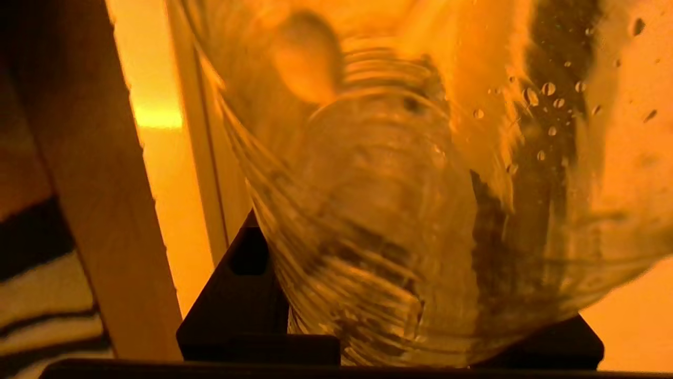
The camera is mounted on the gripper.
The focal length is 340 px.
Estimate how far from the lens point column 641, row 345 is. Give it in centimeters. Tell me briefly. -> It's roughly 24.6 cm from the lens.
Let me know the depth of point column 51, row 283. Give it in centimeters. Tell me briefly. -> Around 49.2 cm.
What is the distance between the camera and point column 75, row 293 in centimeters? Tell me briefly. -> 51.2 cm.
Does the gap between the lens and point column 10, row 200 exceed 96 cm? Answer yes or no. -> no
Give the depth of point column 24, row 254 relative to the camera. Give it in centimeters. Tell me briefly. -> About 46.9 cm.
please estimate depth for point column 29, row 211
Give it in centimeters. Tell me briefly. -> Maybe 46.4 cm.
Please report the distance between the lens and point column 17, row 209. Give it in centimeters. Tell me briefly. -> The depth is 45.6 cm.
